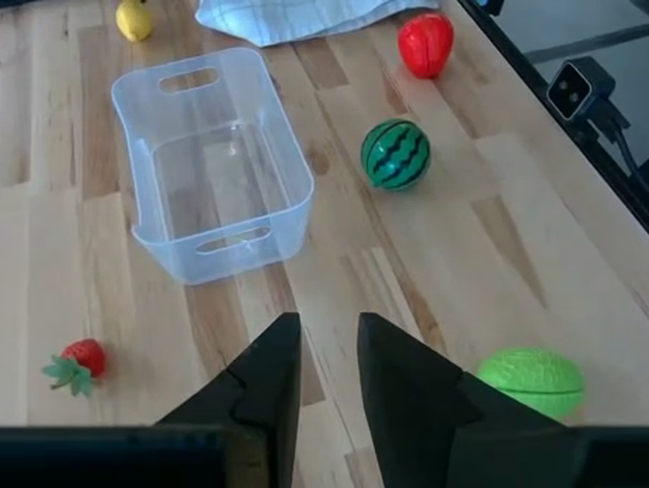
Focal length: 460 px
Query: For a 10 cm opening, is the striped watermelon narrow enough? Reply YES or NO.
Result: YES
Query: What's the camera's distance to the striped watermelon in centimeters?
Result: Around 39.5 cm
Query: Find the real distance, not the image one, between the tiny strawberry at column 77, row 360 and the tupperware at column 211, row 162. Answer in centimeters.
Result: Around 22.7 cm
